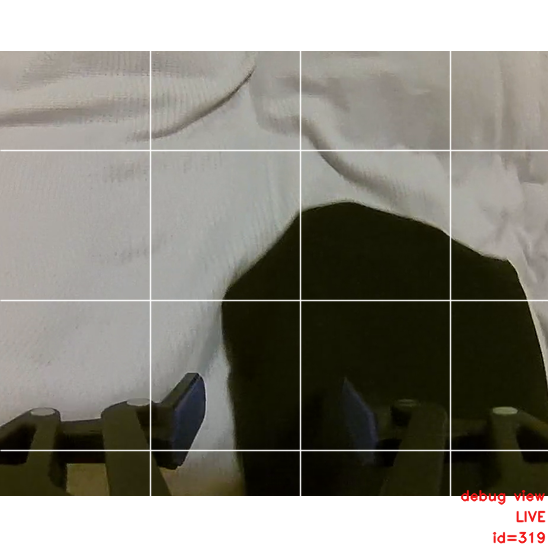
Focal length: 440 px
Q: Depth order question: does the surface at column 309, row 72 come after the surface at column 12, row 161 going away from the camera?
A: Yes.
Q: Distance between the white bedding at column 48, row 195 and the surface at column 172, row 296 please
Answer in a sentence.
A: My estimate is 7.1 cm.
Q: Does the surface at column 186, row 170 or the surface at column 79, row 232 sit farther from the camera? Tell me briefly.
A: Looks like the surface at column 186, row 170.
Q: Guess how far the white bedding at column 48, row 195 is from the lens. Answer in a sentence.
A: I'd say 17.0 cm.
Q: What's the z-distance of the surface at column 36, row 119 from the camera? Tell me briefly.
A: Estimated at 17.3 cm.
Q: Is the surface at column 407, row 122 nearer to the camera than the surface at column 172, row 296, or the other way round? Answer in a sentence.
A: The surface at column 172, row 296 is nearer.
